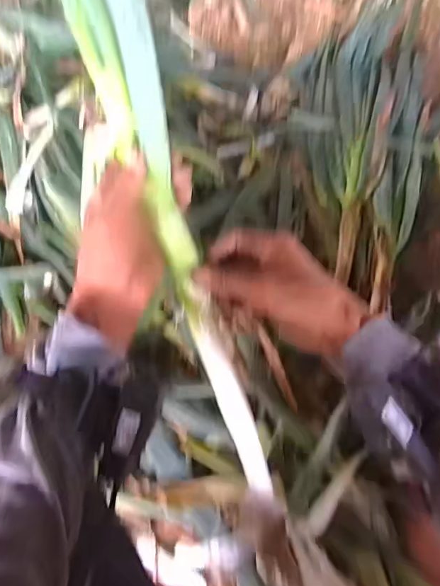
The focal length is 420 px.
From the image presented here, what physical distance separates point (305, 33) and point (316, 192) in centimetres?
54.0

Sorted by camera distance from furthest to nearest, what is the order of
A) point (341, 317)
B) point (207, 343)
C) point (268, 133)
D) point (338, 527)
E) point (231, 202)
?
point (268, 133)
point (231, 202)
point (338, 527)
point (207, 343)
point (341, 317)

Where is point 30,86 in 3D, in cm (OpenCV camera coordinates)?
(-48.1, -52.5, 96.5)

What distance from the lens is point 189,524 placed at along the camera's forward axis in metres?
0.726

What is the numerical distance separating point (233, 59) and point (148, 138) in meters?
1.076

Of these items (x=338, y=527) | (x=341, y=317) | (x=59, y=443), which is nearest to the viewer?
(x=59, y=443)

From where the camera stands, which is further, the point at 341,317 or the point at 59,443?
the point at 341,317

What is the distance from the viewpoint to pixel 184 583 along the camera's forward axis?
2.425ft

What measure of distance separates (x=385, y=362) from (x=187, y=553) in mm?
560

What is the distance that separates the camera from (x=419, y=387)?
1.105 ft

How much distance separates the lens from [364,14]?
1.124 m

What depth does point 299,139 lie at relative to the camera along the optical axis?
1.046m

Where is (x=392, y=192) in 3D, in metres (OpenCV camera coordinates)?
(0.380, -0.231, 0.943)

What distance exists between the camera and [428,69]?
1217mm

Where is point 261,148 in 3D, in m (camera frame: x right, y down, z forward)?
(0.103, -0.370, 1.029)

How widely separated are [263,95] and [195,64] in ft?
0.762

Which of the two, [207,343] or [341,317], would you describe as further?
[207,343]

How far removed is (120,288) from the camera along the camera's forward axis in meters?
0.344

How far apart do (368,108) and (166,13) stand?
66.5 cm

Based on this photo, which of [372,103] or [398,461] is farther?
[372,103]

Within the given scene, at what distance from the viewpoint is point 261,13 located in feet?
3.727

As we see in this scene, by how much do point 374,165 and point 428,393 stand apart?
76.6 centimetres

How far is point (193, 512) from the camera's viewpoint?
2.355ft
